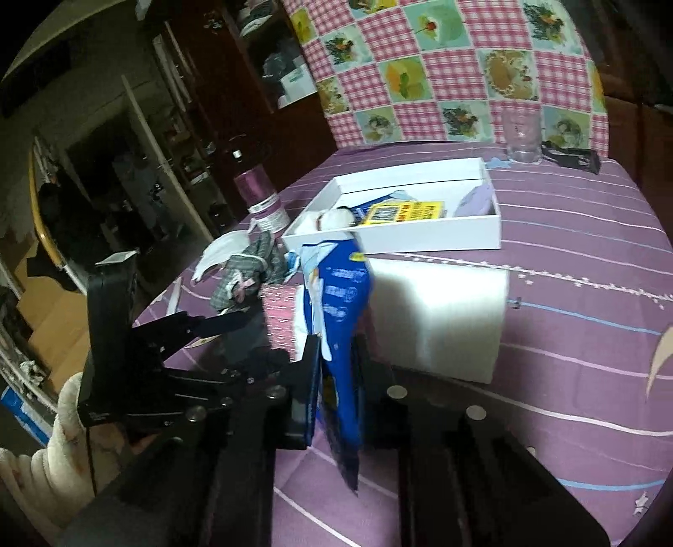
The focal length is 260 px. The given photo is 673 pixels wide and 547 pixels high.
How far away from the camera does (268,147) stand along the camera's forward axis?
0.982 meters

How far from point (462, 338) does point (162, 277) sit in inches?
117.64

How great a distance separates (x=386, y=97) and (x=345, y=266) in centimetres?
63.6

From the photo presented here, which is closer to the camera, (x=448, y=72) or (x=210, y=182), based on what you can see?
(x=448, y=72)

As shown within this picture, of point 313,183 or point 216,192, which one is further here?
point 216,192

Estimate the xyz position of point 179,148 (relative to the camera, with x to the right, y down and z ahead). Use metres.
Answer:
(-1.546, -1.301, 2.044)

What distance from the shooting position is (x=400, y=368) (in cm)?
17.9

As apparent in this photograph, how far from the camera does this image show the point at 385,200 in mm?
392

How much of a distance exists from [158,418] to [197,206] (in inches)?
101.78

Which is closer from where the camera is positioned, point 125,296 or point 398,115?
point 125,296

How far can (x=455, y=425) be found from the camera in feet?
0.202

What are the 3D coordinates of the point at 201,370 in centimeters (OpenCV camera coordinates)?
(-15.3, 10.7, 25.9)

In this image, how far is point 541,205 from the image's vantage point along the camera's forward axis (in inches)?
9.90

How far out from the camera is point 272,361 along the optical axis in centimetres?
18.3

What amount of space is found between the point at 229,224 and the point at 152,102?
174.2 cm

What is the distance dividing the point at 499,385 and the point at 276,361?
0.163 m

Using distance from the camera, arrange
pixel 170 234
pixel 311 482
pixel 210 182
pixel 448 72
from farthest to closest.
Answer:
pixel 170 234
pixel 210 182
pixel 448 72
pixel 311 482

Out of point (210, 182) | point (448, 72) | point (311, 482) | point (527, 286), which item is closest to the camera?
point (311, 482)

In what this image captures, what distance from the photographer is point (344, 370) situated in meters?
0.095

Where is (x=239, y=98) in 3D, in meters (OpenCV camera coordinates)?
(-0.391, -0.752, 0.847)

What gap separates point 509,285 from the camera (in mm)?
194

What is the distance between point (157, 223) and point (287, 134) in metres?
3.281

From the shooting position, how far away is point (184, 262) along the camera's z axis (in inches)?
94.13
